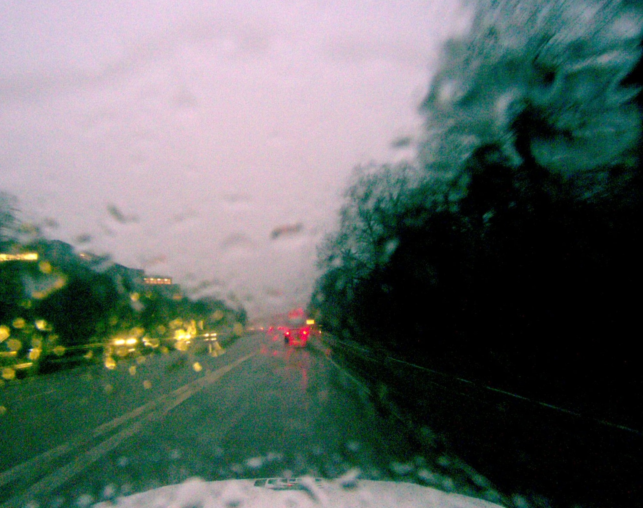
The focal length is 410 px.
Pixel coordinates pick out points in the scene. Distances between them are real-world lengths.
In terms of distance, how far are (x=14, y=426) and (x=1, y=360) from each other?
1095 cm

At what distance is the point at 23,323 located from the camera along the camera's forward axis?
39.5m

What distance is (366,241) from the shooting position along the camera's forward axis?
45857 millimetres

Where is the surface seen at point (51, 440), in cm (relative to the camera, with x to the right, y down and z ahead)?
(-371, 250, 503)

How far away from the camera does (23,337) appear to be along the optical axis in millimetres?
38699

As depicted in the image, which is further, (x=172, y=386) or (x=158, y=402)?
(x=172, y=386)

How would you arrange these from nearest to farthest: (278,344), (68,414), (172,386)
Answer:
1. (68,414)
2. (172,386)
3. (278,344)

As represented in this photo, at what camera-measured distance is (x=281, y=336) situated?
26.8m

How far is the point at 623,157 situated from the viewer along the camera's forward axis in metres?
4.01

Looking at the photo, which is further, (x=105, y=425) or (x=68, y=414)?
(x=68, y=414)

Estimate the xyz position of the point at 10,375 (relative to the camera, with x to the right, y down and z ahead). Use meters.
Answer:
(-11.67, 4.42, 13.93)

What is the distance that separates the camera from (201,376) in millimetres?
11495

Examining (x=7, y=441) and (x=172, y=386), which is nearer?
(x=7, y=441)

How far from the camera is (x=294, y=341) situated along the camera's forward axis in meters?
26.7

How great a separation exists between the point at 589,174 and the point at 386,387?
6.90 m

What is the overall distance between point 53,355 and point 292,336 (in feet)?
46.3

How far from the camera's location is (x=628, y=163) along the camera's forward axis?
4.00 m

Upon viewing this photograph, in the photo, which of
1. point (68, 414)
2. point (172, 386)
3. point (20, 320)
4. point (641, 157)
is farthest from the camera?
point (20, 320)

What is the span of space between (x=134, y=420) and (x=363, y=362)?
11210mm

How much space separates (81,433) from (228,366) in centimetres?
987

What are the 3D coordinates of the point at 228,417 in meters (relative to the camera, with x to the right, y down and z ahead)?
(-1.58, 2.74, 6.56)

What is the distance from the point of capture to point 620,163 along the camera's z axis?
3.96m

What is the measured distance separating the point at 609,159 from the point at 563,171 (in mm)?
337
